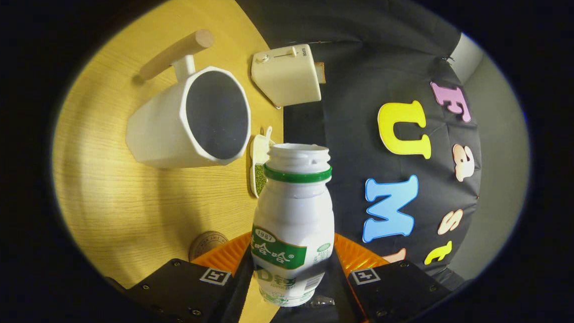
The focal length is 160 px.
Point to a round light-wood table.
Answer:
[119,192]

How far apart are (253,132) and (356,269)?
0.393 metres

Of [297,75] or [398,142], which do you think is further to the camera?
[398,142]

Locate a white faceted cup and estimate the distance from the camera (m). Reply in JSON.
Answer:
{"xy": [169, 127], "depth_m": 0.079}

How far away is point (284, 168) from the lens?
8.4 cm

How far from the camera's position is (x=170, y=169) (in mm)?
159

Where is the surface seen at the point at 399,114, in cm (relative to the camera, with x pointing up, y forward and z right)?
(29.2, 67.5, 58.0)

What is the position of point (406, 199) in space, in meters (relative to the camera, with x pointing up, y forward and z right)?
(-0.211, 0.634, 0.595)

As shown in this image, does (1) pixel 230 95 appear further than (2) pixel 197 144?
Yes

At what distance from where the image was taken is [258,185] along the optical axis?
0.365m

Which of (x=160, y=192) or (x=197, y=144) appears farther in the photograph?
(x=160, y=192)

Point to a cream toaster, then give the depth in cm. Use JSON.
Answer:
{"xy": [288, 75], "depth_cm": 36.4}

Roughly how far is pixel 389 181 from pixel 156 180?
0.827 metres

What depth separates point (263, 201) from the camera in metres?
0.093

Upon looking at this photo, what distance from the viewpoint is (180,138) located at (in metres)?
0.080

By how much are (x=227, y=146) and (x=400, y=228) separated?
2.955 ft

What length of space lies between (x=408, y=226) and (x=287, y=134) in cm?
84.5

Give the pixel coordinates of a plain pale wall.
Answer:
(493, 182)

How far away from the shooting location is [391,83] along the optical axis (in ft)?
2.268

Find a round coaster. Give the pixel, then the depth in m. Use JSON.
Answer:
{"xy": [208, 242], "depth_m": 0.186}

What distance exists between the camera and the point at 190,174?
193 millimetres

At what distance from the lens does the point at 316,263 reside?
0.090 m
